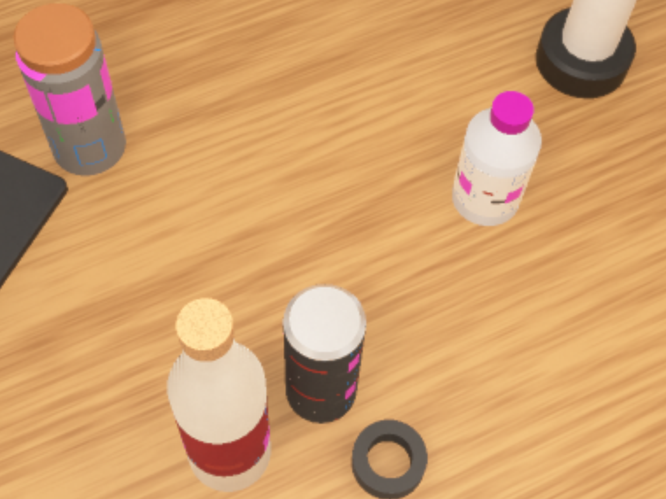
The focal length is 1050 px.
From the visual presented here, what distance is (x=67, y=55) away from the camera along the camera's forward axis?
2.406 ft

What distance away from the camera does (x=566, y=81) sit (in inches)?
35.38

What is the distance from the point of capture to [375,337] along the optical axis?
2.649 ft

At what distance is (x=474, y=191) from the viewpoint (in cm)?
81.8

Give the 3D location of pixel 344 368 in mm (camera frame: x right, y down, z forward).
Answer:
(7, 77, 681)

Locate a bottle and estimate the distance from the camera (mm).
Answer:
[496, 160], 774 mm

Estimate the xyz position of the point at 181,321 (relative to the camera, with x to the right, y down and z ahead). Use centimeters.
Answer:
(-8.1, 3.8, 55.9)

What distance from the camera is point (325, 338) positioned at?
0.661m

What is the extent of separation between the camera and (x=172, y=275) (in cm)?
82.7

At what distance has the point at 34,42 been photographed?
738mm

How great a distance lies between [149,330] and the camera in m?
0.805
